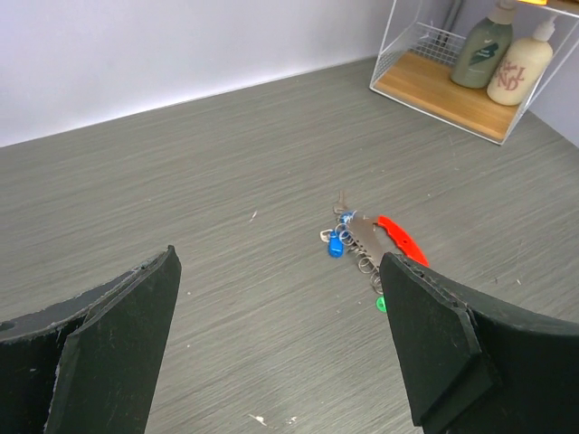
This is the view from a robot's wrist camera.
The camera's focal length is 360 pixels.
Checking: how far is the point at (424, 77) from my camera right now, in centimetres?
81.0cm.
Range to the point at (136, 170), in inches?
24.4in.
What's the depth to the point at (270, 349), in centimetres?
45.5cm.
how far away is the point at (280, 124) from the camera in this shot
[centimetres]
70.7cm.
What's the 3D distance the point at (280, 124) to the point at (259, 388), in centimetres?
48.3cm.
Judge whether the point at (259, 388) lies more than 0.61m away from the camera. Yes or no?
No.
